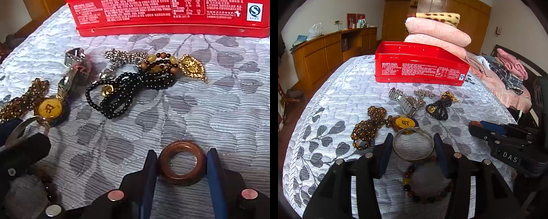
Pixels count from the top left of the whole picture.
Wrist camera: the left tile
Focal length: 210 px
Looking at this photo, would you say the spot at (x=241, y=103) is nearer to the camera than the spot at (x=169, y=69)?
A) No
B) Yes
B) Yes
Which is the more faraway one, the spot at (x=180, y=65) or the spot at (x=251, y=108)?
A) the spot at (x=251, y=108)
B) the spot at (x=180, y=65)
B) the spot at (x=180, y=65)
Please report the distance between the lens and the spot at (x=155, y=31).
A) 6.8 cm
B) 12.3 cm
C) 22.4 cm
C) 22.4 cm
The spot at (x=39, y=146): less than 6 cm from camera?
A) Yes
B) No
B) No
What is the distance between the camera and the spot at (x=24, y=109)?
A) 19.9 cm
B) 35.4 cm
A) 19.9 cm
